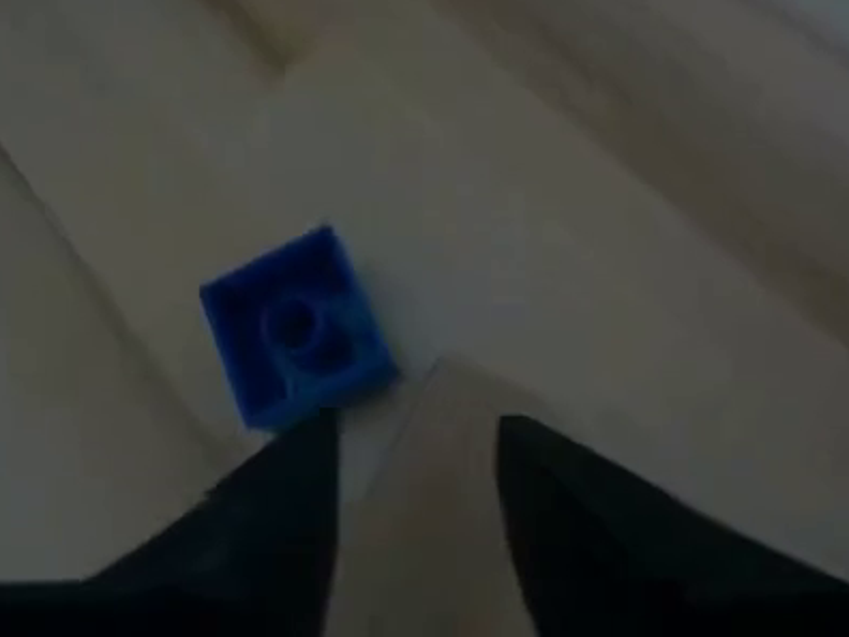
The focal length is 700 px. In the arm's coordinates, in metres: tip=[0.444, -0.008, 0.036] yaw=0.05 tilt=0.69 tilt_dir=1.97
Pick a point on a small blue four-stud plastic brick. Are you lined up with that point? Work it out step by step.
Small blue four-stud plastic brick: at (290, 314)
Going straight down, the gripper lands at: (464, 457)
Offset right in the picture ≈ -0.033 m
Offset up in the picture ≈ 0.029 m
Picture right, in the arm's axes = (cos(yaw), sin(yaw)) = (cos(0.05), sin(0.05)) = (0.999, 0.050)
Picture up, in the arm's axes = (-sin(yaw), cos(yaw)) = (-0.050, 0.999)
Move = offset right · picture right + offset up · picture up = -0.033 · (0.999, 0.050) + 0.029 · (-0.050, 0.999) = (-0.034, 0.027) m
New position = tip + move = (0.444, -0.008) + (-0.034, 0.027) = (0.410, 0.019) m
Length of the move = √((-0.034)² + 0.027²) = 0.043 m
Lined up (within 0.02 m)? 0.043 ≥ 0.02, so no
